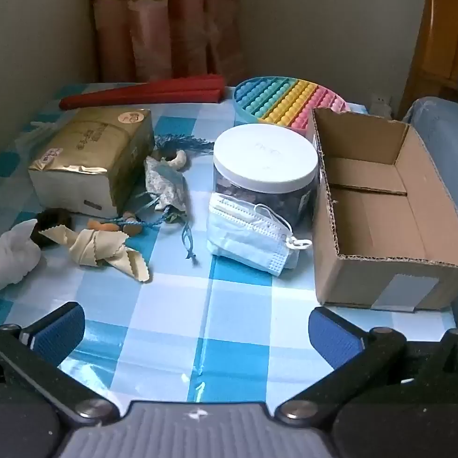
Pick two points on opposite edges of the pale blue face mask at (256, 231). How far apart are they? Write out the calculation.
True size: about 5.2 cm
Opposite edges: (245, 264), (265, 206)
Size in the image = sqrt((265 - 245)^2 + (264 - 206)^2) = 61 px
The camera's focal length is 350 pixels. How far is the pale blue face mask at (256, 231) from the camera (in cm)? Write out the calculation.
Depth = focal length * true size / size in the image = 350 * 5.2 / 61 = 29.8 cm
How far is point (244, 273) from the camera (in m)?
0.297
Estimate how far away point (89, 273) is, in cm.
29.6
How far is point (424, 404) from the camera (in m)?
0.053
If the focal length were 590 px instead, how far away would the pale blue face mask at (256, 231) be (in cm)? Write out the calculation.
Depth = focal length * true size / size in the image = 590 * 5.2 / 61 = 50.3 cm
